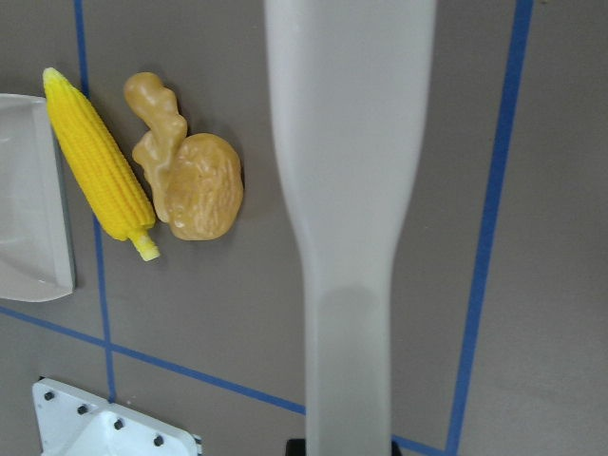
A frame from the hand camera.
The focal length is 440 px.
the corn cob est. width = 4.8 centimetres
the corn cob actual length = 21.3 centimetres
